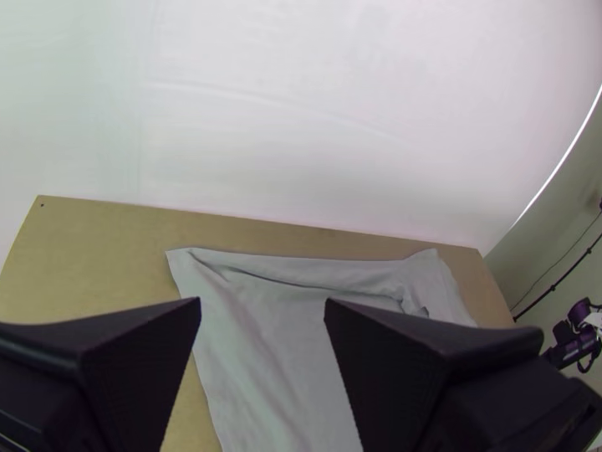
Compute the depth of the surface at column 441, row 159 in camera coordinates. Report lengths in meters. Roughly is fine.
Approximately 0.59 m.
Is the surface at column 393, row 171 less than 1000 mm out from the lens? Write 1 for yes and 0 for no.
1
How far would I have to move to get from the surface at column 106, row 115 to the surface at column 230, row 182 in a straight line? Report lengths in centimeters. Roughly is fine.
25 cm or so.
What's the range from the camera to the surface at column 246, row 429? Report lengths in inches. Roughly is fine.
11 in.
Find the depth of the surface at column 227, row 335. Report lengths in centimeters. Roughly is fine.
It's about 38 cm away.
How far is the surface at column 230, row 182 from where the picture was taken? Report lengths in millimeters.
The depth is 501 mm.
